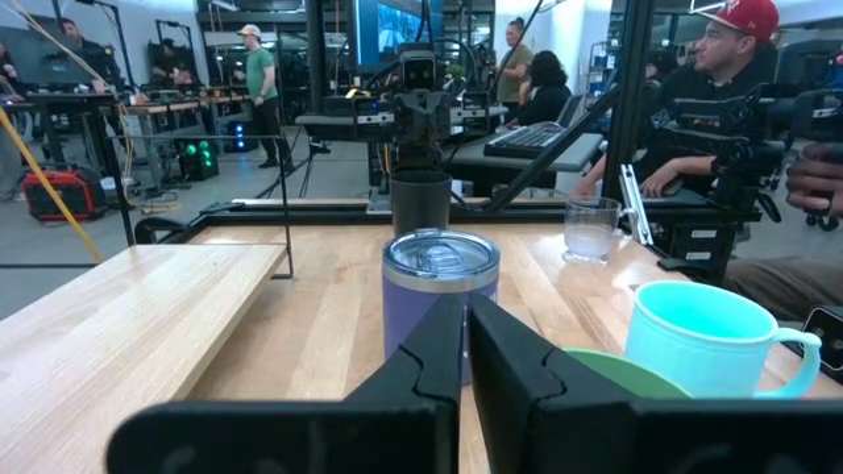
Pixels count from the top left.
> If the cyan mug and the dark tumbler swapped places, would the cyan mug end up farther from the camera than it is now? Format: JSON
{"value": "yes"}
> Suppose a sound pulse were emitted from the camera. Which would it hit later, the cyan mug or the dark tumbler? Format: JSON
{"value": "the dark tumbler"}
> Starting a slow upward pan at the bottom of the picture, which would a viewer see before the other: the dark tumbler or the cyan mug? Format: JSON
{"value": "the cyan mug"}
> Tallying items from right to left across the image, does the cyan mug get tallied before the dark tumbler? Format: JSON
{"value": "yes"}
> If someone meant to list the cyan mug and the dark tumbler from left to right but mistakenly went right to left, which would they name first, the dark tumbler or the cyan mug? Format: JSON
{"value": "the cyan mug"}
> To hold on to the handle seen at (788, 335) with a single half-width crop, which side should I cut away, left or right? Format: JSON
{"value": "left"}
